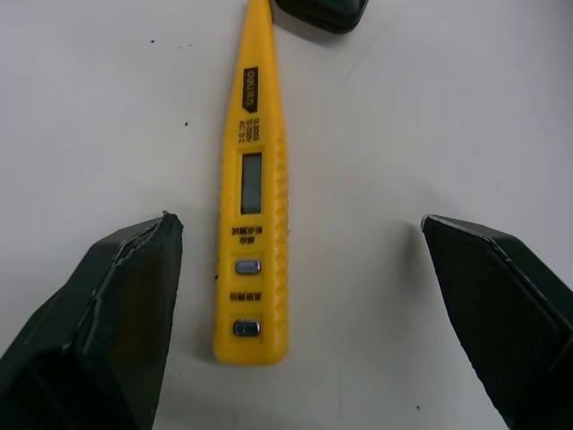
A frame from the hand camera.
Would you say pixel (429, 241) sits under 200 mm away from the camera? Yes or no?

Yes.

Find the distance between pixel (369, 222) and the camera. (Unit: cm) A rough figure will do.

~11 cm.

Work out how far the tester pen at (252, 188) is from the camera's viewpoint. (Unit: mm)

~96 mm.

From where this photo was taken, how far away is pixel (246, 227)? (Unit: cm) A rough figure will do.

~9 cm.

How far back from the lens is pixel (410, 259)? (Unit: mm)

~104 mm.

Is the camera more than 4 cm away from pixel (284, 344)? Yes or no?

Yes.

